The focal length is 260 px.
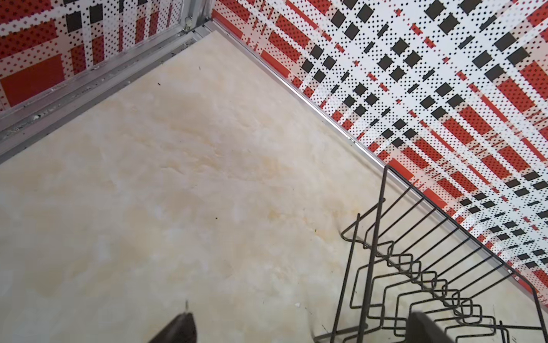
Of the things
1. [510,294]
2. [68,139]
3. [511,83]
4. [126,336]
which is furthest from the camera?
[510,294]

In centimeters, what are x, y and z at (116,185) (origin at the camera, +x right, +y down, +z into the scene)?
(-16.7, 1.5, 29.8)

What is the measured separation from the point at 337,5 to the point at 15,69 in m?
0.433

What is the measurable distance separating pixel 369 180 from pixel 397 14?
0.269 meters

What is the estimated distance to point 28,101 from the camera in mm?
347

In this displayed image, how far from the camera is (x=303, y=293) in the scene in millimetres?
329

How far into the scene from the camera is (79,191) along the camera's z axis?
28.1 cm

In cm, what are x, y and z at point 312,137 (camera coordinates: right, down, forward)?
(7.5, -5.9, 48.0)

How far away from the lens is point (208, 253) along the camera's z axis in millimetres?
304

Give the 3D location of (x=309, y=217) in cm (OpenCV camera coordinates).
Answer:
(5.6, 6.6, 39.0)

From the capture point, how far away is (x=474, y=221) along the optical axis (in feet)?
1.962

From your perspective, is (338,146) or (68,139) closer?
(68,139)

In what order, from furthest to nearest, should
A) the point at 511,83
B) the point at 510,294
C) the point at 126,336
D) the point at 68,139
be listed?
the point at 510,294 → the point at 511,83 → the point at 68,139 → the point at 126,336

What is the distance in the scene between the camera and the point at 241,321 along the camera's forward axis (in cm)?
28.4

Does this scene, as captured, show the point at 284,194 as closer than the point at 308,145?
Yes

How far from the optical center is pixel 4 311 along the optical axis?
0.724 ft

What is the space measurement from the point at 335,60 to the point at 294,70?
89 mm

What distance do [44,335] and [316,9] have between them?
0.516m

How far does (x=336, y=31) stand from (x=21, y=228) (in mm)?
484

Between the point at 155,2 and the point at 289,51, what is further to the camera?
the point at 289,51

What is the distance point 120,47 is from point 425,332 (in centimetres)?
50.7

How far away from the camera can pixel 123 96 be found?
1.156 feet

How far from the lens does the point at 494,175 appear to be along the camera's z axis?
50.2 centimetres
